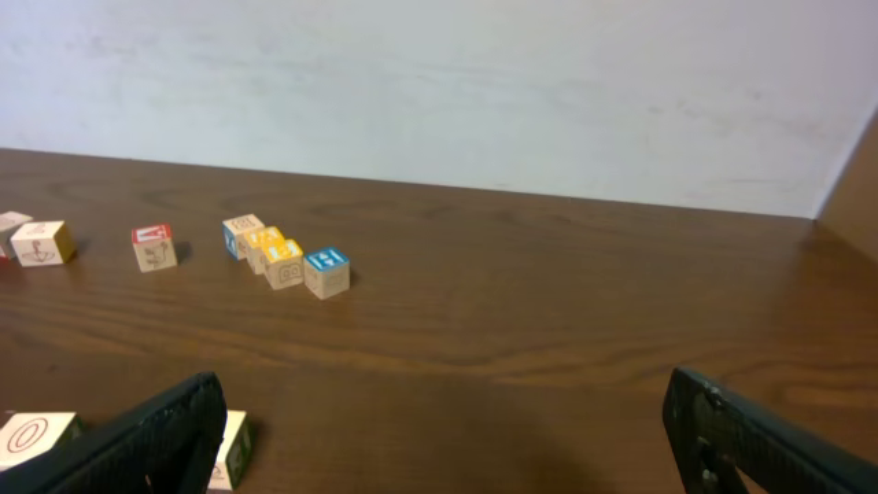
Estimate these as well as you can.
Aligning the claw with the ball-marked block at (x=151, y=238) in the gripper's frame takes 25.2 centimeters left and 8.5 centimeters down.
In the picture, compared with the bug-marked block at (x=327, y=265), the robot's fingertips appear lower.
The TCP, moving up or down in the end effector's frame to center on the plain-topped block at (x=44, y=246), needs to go 8.7 centimeters down.
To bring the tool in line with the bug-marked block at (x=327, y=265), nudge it left.
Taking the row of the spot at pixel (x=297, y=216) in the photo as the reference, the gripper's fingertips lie below it.
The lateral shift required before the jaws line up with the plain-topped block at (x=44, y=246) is 33.9 centimeters left.
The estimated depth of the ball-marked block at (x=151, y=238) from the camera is 39.0 centimeters.
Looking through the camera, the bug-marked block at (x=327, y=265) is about 37.7 centimeters away.
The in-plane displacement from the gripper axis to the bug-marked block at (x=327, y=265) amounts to 9.3 centimeters left and 10.1 centimeters down.
